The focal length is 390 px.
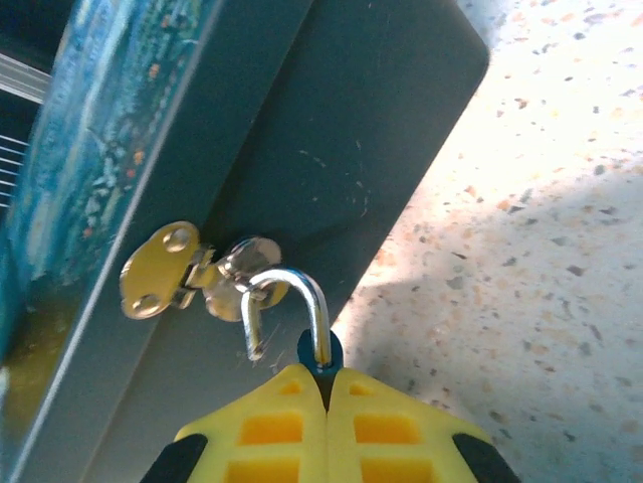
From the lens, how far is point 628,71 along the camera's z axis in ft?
0.282

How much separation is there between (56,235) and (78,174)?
17mm

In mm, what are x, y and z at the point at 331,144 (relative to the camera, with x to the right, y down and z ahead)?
(2, -23, 89)

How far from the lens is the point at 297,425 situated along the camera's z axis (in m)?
0.071

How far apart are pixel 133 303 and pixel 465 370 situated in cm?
7.8

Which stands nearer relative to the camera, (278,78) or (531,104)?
(278,78)

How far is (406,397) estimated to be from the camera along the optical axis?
2.99 inches

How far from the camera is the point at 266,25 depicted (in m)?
0.067

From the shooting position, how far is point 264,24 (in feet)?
0.220

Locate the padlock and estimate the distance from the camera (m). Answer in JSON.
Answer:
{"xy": [306, 297], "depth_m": 0.087}

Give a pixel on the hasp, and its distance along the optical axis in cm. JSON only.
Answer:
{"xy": [161, 275], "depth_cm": 7.8}

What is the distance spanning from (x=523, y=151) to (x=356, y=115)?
0.145ft

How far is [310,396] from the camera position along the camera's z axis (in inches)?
3.01

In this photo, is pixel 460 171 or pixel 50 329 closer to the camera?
pixel 50 329

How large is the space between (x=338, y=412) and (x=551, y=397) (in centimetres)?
4.8

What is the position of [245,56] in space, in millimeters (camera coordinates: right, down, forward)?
(-13, -33, 68)

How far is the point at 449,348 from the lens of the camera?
0.331 feet

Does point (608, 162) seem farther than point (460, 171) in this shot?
No

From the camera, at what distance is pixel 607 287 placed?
8.1cm
